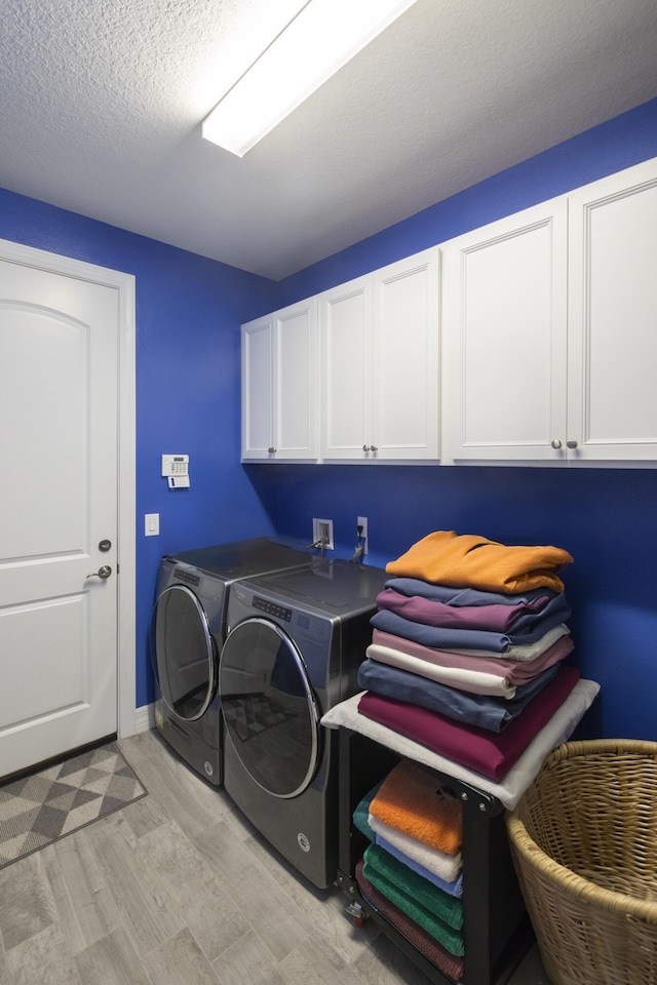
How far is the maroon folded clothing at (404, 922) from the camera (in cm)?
115.5
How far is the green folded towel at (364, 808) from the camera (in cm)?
126.0
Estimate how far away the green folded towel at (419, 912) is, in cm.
113.3
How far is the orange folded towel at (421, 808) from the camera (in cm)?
114.8
